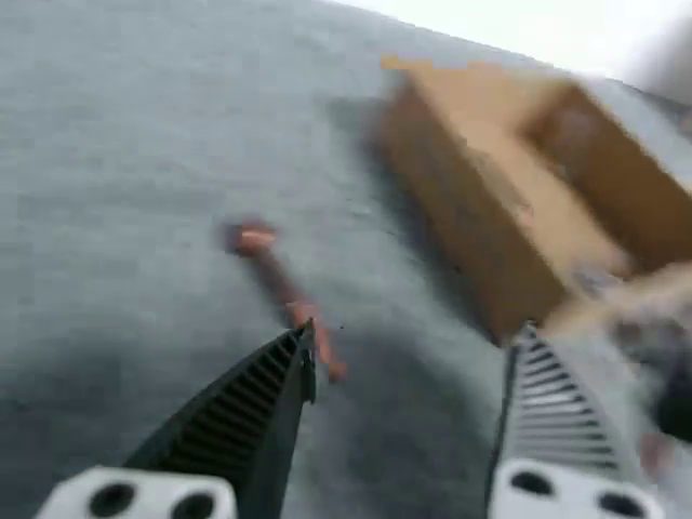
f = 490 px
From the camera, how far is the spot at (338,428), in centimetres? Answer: I'd estimate 19.4 cm.
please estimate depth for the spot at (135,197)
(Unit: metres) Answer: That's 0.234 m.
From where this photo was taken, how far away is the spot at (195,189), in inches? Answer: 9.8 in, roughly.
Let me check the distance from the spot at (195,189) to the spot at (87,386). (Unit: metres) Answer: I get 0.112 m.
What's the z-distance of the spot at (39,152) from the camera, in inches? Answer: Its depth is about 9.2 in.
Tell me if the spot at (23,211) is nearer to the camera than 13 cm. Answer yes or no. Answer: No
